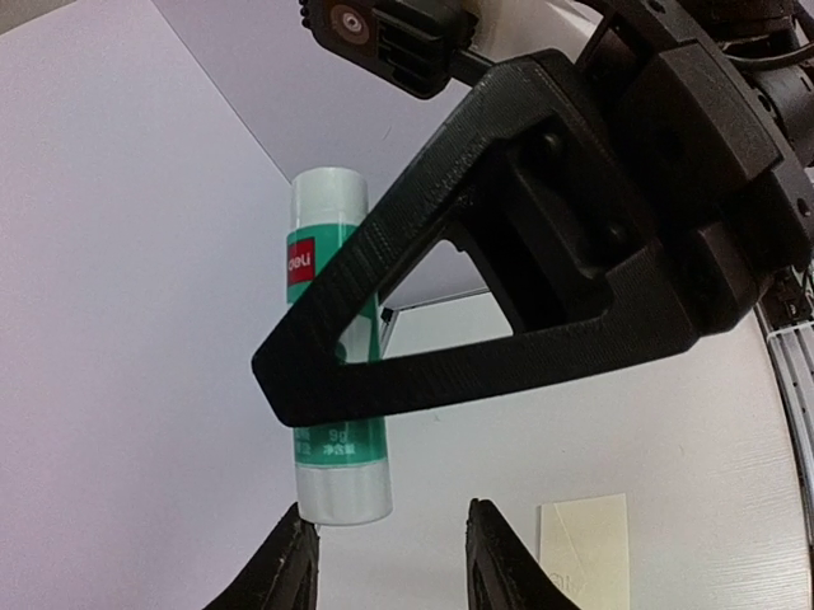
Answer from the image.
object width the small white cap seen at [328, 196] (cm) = 1.6
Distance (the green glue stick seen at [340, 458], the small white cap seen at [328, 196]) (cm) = 5.3
